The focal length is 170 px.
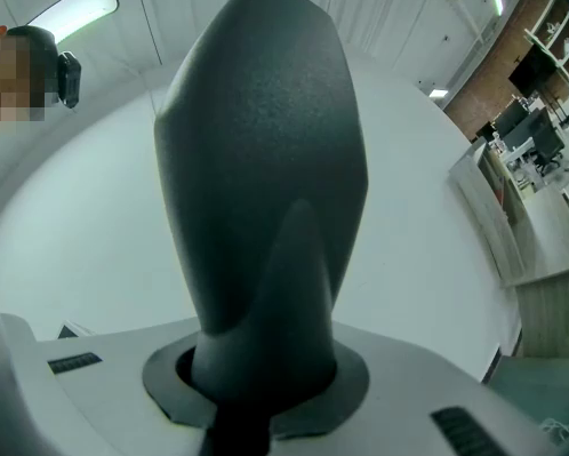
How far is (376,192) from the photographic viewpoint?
56.3 centimetres

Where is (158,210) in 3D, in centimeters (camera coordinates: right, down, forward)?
(-37.3, -4.8, 43.0)

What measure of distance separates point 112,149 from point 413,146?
53.60 inches

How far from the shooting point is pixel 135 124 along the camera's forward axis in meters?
0.519

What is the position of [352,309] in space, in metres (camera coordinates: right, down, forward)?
(0.184, 0.216, 0.432)

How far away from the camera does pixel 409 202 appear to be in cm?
57.6

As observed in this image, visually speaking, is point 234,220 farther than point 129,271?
No

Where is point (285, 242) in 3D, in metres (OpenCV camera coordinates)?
(0.000, 0.005, 0.060)

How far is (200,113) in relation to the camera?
47 mm

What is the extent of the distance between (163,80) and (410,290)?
148.1 cm

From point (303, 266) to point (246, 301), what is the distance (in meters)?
0.024

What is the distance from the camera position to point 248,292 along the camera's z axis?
5.9 cm

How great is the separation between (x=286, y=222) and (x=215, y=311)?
44 millimetres

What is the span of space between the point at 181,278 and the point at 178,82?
450mm

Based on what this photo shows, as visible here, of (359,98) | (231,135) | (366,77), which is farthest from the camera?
(366,77)

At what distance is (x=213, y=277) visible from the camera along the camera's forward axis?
5.6cm

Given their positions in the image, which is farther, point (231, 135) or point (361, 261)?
point (361, 261)

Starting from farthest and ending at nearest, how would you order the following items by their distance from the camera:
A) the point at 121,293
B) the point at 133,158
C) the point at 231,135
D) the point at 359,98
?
the point at 359,98
the point at 133,158
the point at 121,293
the point at 231,135

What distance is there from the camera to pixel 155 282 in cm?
37.2

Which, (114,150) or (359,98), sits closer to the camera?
(114,150)

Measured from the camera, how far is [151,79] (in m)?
0.632

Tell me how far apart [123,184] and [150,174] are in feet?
0.360

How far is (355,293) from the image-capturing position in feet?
1.466
